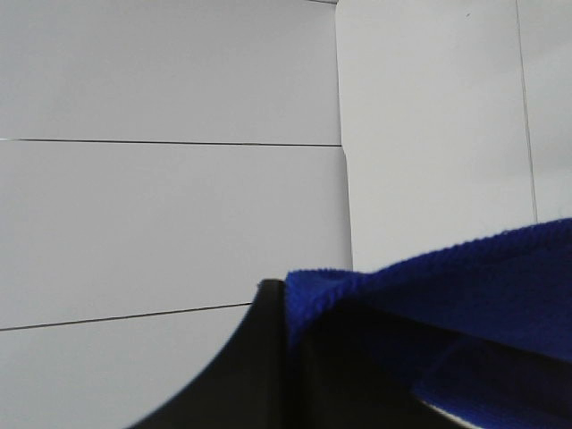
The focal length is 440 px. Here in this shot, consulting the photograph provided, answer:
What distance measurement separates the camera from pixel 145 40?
1.02 m

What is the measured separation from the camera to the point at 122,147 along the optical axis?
0.98m

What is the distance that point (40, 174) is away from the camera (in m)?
0.92

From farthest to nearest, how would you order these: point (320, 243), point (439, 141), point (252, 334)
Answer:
point (320, 243), point (439, 141), point (252, 334)

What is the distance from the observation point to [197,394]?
0.07 metres

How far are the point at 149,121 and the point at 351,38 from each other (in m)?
0.54

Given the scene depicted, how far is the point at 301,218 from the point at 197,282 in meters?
0.29

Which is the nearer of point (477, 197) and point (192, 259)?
point (477, 197)

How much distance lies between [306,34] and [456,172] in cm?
58.4

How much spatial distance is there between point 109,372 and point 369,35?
93.6 centimetres

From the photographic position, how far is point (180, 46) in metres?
1.04

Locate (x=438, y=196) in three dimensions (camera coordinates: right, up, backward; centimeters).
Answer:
(28.8, -0.2, -82.8)

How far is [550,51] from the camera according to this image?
0.60 m

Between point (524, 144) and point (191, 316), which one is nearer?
point (524, 144)

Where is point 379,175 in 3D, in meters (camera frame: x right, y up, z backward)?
(0.219, 0.045, -1.019)

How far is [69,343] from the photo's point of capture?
89.9 cm

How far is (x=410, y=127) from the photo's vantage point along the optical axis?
2.967ft
